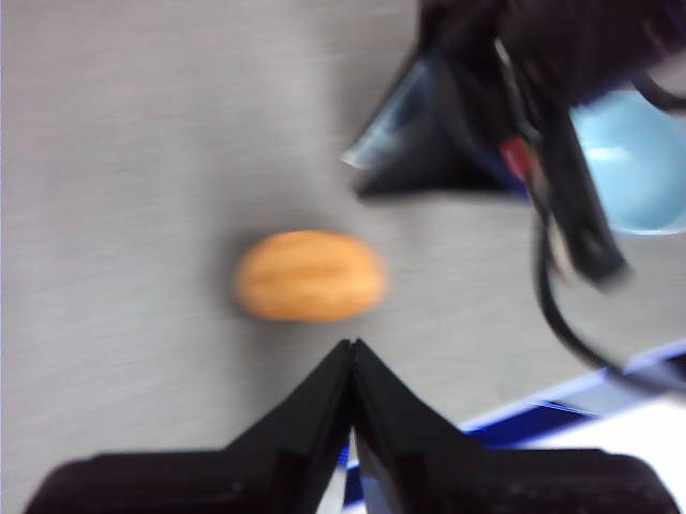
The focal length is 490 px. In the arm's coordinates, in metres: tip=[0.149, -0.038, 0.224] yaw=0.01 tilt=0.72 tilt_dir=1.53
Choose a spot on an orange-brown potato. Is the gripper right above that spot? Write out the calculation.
Orange-brown potato: at (306, 275)
Where the gripper would land: (340, 418)
Offset right in the image ≈ -0.022 m
Offset up in the image ≈ 0.080 m
Image right, in the arm's axes = (cos(yaw), sin(yaw)) = (cos(0.01), sin(0.01)) = (1.000, 0.010)
Image up, in the arm's axes = (-sin(yaw), cos(yaw)) = (-0.010, 1.000)
Move = offset right × image right + offset up × image up = -0.022 × (1.000, 0.010) + 0.080 × (-0.010, 1.000) = (-0.023, 0.080) m
Goal = tip + move = (0.149, -0.038) + (-0.023, 0.080) = (0.126, 0.042) m
Distance to move = √((-0.023)² + 0.080²) = 0.083 m
Lined up (within 0.02 m)? 0.083 ≥ 0.02, so no
